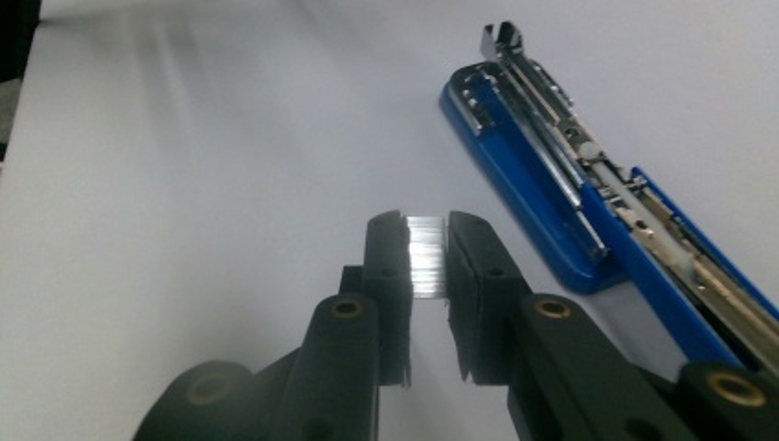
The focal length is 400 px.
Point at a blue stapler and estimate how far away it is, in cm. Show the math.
Position in the image: (612, 234)
Edges: (556, 272), (653, 182)
Apparent size = sqrt((653 - 556)^2 + (272 - 182)^2) = 132 px
Real size: about 4.8 cm
Depth = focal length * real size / apparent size = 400 * 4.8 / 132 = 14.5 cm
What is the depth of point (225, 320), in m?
0.160
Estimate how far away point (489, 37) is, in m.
0.195
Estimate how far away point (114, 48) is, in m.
0.276
